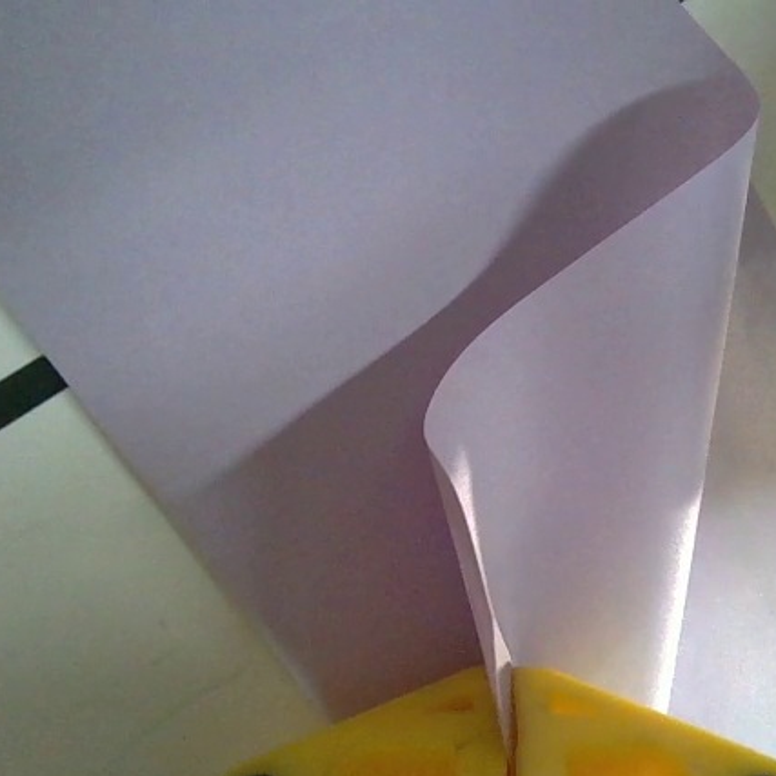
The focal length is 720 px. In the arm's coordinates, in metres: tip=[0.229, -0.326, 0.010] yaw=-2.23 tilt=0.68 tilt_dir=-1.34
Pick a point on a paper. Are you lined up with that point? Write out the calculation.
Paper: pixel (253, 217)
Going straight down, the gripper lands at: (501, 697)
Error right in the image ≈ -0.032 m
Error up in the image ≈ 0.060 m
Image right, in the arm's axes = (cos(yaw), sin(yaw)) = (cos(-2.23), sin(-2.23)) = (-0.612, -0.790)
Image up, in the arm's axes = (-sin(yaw), cos(yaw)) = (0.790, -0.612)
Move = error right × image right + error up × image up = -0.032 × (-0.612, -0.790) + 0.060 × (0.790, -0.612) = (0.067, -0.011) m
New position = tip + move = (0.229, -0.326) + (0.067, -0.011) = (0.296, -0.337) m
Distance to move = √(0.067² + (-0.011)²) = 0.068 m
Lined up (within 0.02 m)? 0.068 ≥ 0.02, so no
